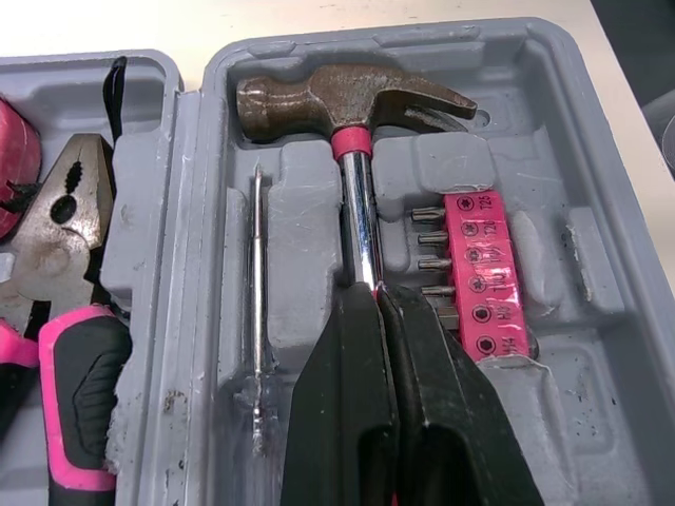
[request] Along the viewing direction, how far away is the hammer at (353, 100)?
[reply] 0.129 meters
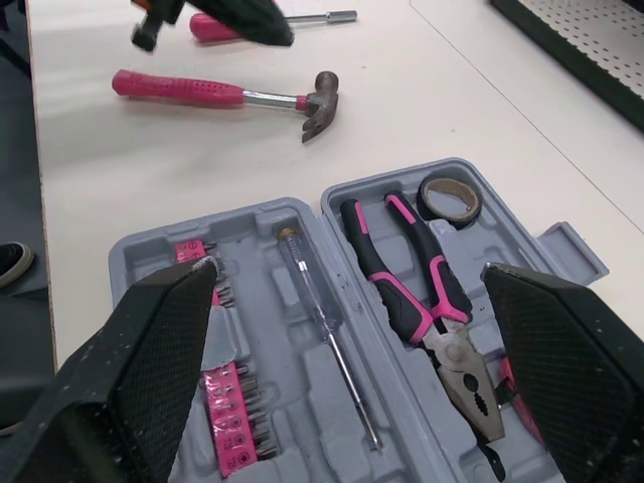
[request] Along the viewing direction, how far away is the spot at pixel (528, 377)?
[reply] 0.083 meters
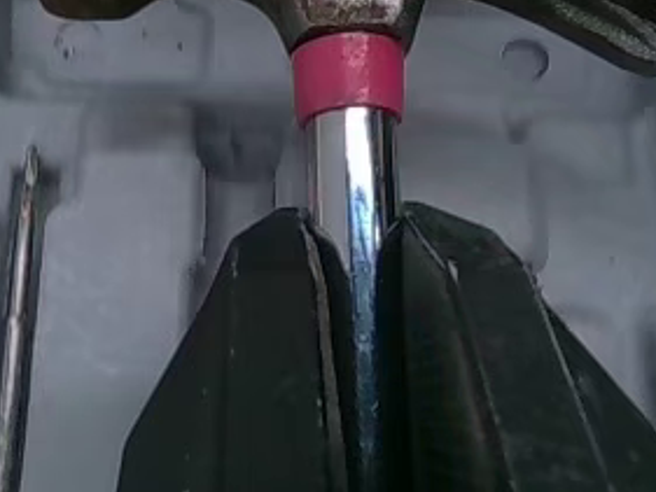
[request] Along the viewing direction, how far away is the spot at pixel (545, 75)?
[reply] 0.142 meters
